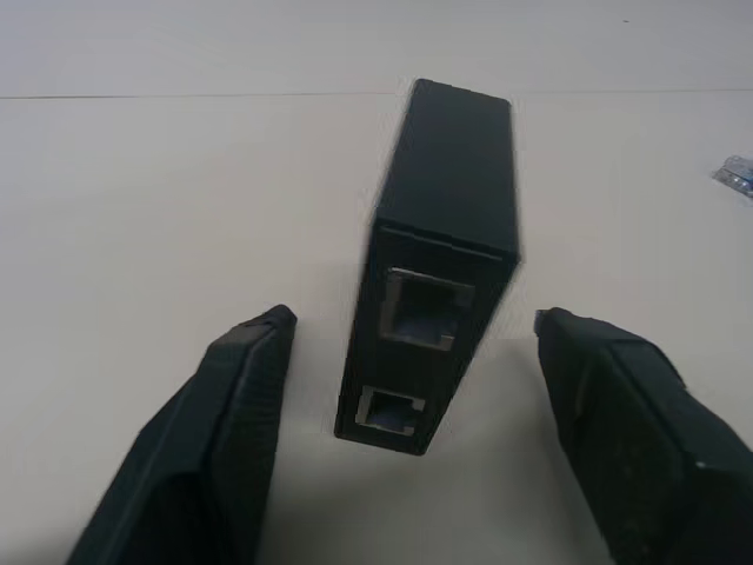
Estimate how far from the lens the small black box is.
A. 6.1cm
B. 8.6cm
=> A
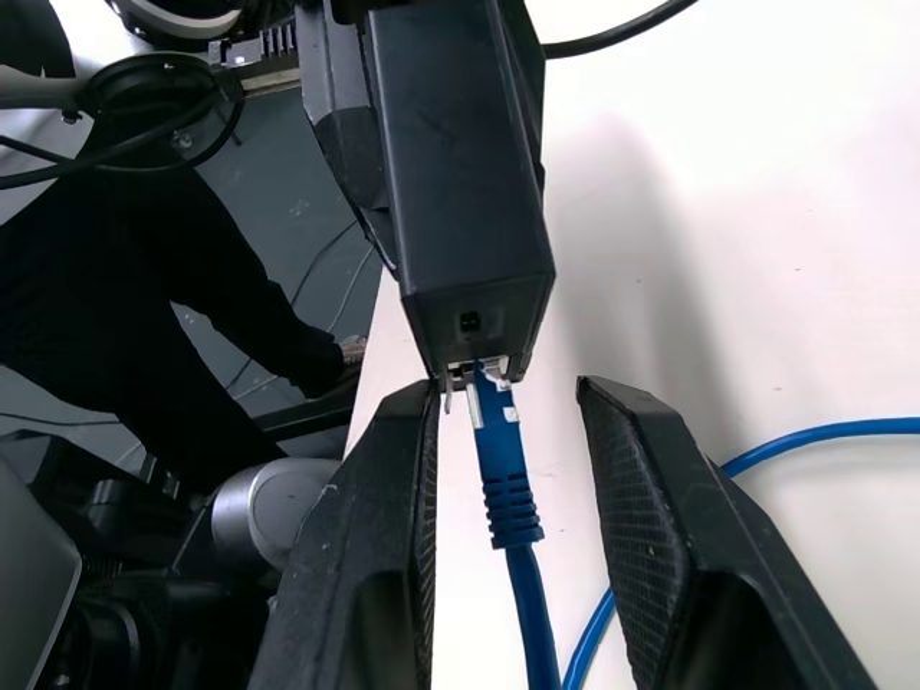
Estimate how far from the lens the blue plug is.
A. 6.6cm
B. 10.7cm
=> B
